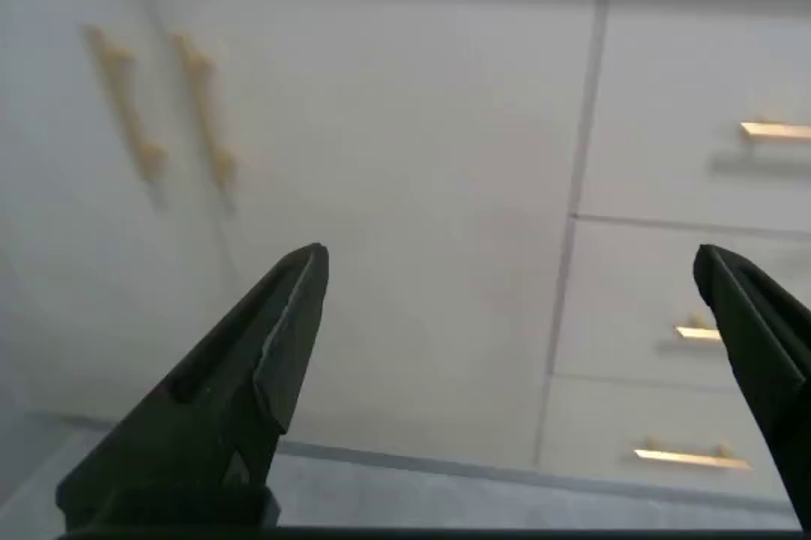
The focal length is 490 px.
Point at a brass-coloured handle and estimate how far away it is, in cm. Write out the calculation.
Position in the image: (198, 66)
Endpoints: (188, 36), (229, 182)
Apparent span = √((229 − 188)² + (182 − 36)²) = 152 px
Real span ≈ 15.0 cm
Depth = focal length × real span / apparent span = 490 × 15.0 / 152 = 48.4 cm
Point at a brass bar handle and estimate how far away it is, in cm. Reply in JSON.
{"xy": [114, 59], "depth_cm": 47.9}
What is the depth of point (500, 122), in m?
0.495
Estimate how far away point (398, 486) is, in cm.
82.6
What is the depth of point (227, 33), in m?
0.461
